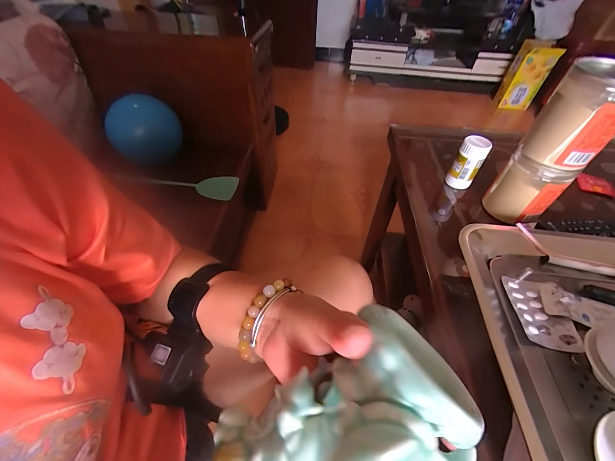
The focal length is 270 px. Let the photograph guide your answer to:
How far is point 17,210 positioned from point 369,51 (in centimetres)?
218.7

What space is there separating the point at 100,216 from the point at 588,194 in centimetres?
75.4

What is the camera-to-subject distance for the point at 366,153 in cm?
158.6

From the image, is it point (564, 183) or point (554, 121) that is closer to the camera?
point (554, 121)

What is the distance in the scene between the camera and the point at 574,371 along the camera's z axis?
0.851 ft

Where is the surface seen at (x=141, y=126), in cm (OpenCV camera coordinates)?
(-49.3, -30.9, 80.8)

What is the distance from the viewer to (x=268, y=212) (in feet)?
3.831

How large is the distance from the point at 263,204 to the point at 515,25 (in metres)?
2.265

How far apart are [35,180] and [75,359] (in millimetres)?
103

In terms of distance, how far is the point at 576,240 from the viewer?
357 millimetres

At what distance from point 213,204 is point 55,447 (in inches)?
30.65

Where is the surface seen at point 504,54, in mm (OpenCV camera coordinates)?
(1350, -1205, 1864)

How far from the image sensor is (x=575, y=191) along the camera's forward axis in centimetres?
51.8

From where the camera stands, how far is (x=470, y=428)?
113mm

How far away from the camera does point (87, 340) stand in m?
0.169

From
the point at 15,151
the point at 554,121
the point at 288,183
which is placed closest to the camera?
the point at 15,151

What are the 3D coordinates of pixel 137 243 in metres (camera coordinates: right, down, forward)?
(-0.144, 0.011, 0.231)

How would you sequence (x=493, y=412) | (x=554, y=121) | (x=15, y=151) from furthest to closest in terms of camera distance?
1. (x=554, y=121)
2. (x=493, y=412)
3. (x=15, y=151)

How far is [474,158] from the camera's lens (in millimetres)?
467

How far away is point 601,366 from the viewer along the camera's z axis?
243 millimetres

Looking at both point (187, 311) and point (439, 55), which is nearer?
point (187, 311)

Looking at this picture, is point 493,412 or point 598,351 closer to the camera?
point 598,351

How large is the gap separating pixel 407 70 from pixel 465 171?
6.477ft
